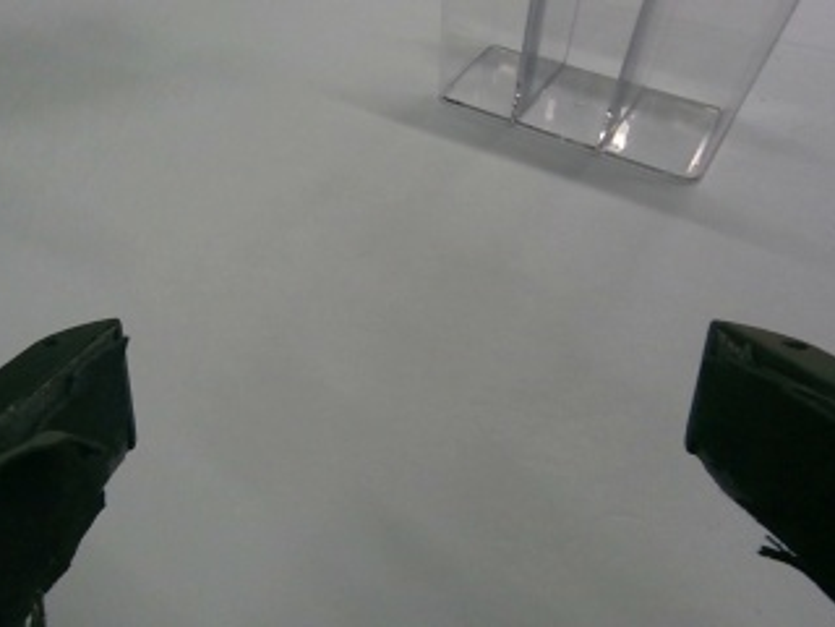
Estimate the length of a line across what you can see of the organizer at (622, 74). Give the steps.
Actual size ≈ 12.8 cm
Opposite edges: (442, 90), (747, 90)
Size in pixels = 747 - 442 = 305 px
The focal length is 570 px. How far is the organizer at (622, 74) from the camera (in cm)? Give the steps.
Depth = focal length * actual size / size in pixels = 570 * 12.8 / 305 = 23.9 cm
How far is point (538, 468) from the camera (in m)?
0.176
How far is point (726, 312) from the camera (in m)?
0.202
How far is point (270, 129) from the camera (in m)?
0.286
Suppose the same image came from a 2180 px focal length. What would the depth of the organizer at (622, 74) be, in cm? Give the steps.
Depth = focal length * actual size / size in pixels = 2180 * 12.8 / 305 = 91.5 cm
